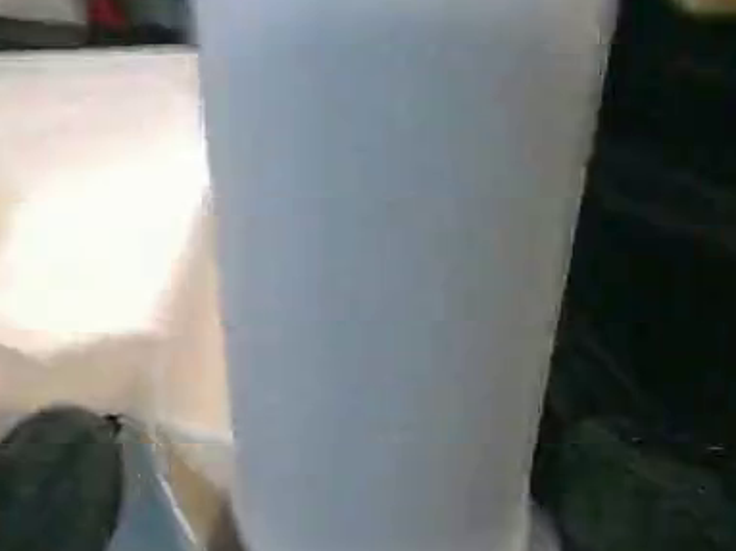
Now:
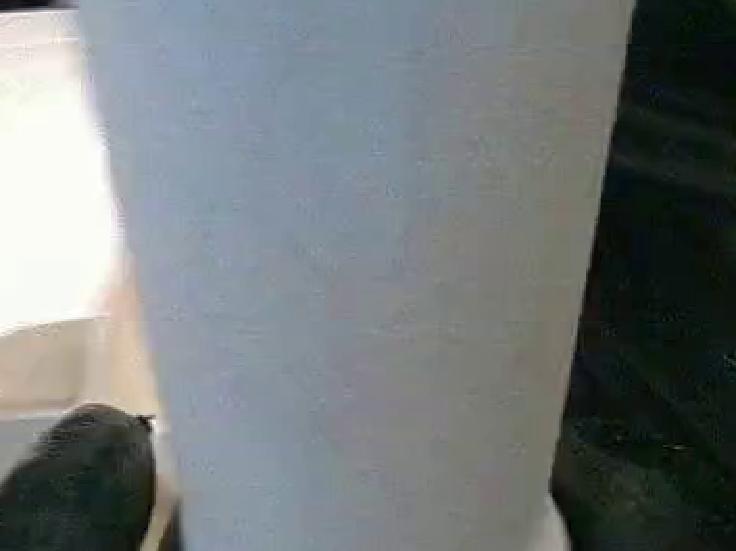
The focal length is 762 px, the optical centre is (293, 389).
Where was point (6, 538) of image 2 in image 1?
on the gripper
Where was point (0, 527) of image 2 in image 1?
on the gripper
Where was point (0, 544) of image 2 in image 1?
on the gripper
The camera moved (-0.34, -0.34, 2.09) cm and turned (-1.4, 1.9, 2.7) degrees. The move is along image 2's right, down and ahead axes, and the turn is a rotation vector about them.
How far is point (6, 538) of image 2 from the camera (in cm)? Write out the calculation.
Match in image 1: it moves with the camera, so can't triangulate
Depth by eye ≈ 7.0 cm
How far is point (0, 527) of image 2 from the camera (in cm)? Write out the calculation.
Match in image 1: it moves with the camera, so can't triangulate
Depth by eye ≈ 7.1 cm
